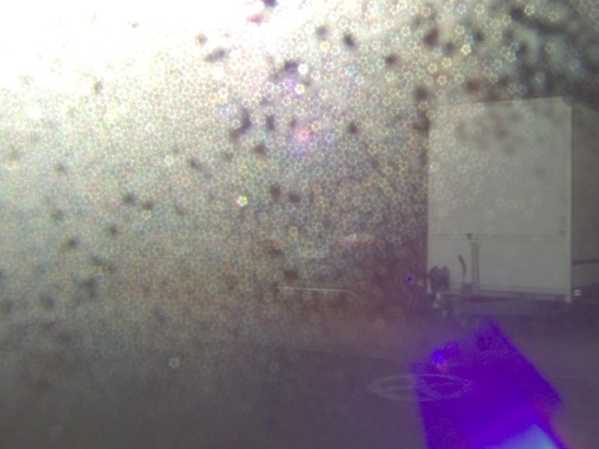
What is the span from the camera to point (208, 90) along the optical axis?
22783 millimetres

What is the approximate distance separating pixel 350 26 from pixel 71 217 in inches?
257

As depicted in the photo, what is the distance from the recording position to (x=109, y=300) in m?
12.2

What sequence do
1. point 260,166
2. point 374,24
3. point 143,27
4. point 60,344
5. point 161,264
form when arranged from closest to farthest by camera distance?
point 60,344 < point 161,264 < point 374,24 < point 143,27 < point 260,166

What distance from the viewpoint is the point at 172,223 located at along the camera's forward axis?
12.5 meters

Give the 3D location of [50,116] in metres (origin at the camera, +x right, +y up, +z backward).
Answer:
(-8.54, 3.59, -28.17)

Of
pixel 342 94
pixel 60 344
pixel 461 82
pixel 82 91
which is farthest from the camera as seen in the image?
pixel 82 91

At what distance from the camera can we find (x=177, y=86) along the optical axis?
74.2 ft

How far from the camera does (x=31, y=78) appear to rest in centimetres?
2285

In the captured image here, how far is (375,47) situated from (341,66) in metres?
1.98

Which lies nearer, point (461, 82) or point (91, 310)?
point (91, 310)

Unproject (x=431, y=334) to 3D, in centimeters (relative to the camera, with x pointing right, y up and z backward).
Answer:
(143, -112, -856)

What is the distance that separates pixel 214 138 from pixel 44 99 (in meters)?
5.59

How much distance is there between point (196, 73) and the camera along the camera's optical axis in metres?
20.1

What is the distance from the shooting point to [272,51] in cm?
1813

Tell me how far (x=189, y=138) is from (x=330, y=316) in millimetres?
19171

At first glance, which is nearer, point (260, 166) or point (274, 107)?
point (274, 107)

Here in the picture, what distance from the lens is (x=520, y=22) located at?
15065 millimetres

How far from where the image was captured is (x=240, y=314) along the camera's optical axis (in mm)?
10333

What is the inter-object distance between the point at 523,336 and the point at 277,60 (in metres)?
11.9

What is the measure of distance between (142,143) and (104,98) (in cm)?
459

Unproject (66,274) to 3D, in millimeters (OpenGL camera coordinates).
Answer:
(-3770, -774, -13401)

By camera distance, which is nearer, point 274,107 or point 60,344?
point 60,344
